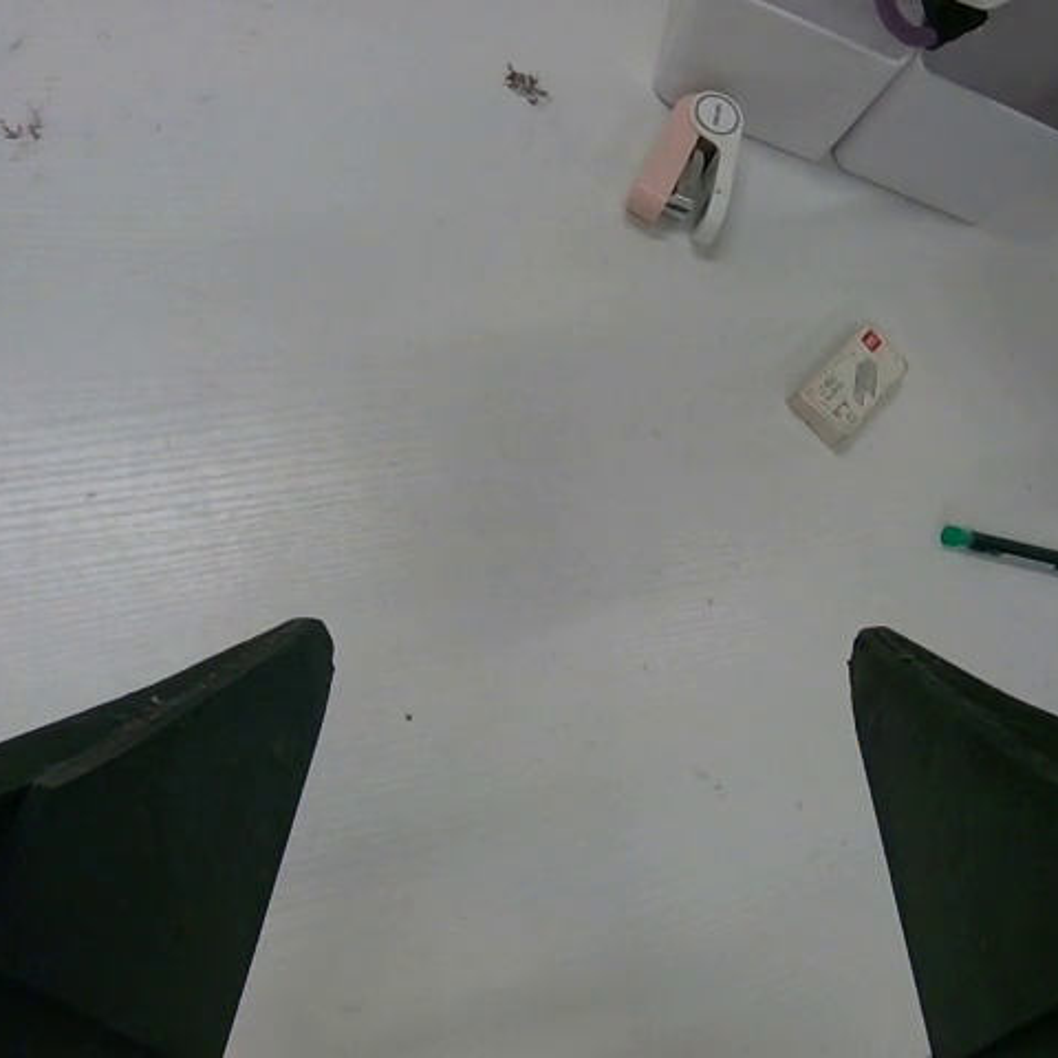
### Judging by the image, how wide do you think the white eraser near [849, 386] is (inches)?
~1.3 inches

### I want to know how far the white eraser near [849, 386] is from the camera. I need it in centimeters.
~37.9 centimeters

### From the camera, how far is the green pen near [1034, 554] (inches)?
~15.7 inches

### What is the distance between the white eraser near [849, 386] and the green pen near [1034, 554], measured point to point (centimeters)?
~11.9 centimeters

